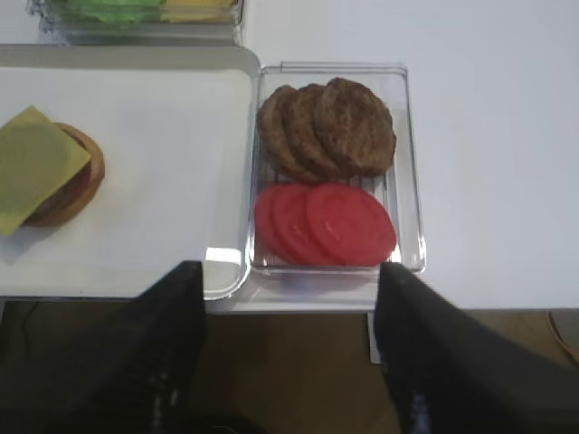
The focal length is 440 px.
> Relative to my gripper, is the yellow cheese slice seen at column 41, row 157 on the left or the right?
My answer: left.
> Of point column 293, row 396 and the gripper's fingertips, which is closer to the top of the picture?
The gripper's fingertips are nearer the top of the picture than point column 293, row 396.
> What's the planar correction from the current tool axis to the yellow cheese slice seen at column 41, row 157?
Shift 20.6 cm to the left and 3.3 cm down.
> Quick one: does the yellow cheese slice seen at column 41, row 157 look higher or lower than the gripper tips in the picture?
In the picture, the yellow cheese slice seen at column 41, row 157 appears higher than the gripper tips.
